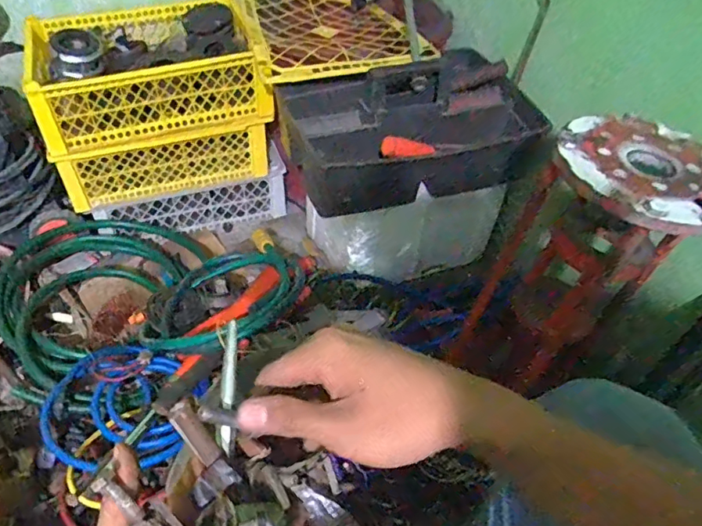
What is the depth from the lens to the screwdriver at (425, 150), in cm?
83.1
